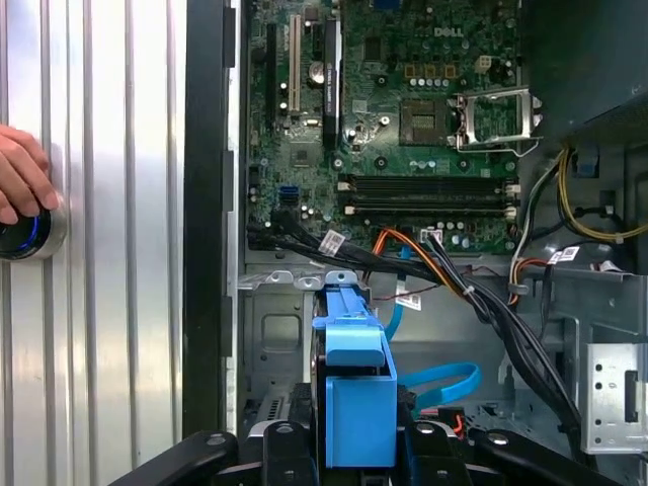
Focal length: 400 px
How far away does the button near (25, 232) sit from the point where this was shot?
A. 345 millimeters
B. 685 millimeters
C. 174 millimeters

A

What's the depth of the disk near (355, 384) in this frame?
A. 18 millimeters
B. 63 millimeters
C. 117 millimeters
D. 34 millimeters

C

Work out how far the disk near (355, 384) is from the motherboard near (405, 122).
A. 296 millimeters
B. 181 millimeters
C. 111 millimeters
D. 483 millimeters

A

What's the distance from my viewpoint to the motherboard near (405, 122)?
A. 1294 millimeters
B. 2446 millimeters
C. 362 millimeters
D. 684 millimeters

C

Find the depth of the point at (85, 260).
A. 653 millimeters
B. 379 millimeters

B

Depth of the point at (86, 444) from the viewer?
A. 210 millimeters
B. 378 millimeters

B

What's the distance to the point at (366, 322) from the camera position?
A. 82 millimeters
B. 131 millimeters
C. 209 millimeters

B

